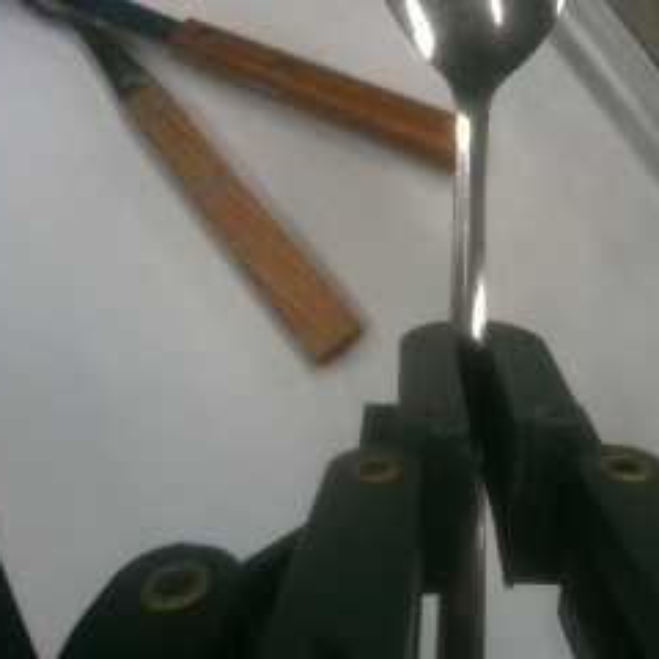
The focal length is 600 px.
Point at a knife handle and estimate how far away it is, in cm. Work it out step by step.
Location: (339, 97)
Edge pixels: (309, 108), (326, 67)
Size in pixels = sqrt((326 - 309)^2 + (108 - 67)^2) = 44 px
Physical size ≈ 1.4 cm
Distance from the camera = focal length * physical size / size in pixels = 600 * 1.4 / 44 = 19.1 cm
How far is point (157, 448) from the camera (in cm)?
16.2
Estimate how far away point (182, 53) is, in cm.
18.3
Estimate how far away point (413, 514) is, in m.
0.061
